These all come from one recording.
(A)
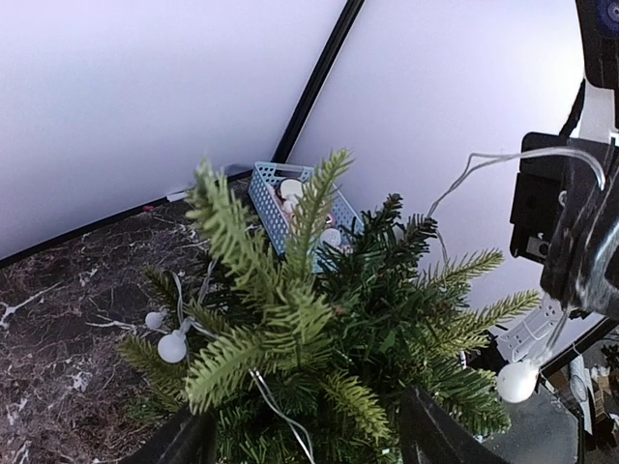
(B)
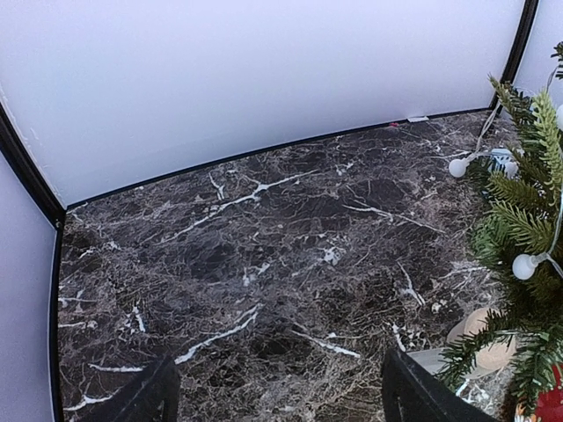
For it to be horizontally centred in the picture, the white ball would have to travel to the left.
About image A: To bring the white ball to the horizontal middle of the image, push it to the right.
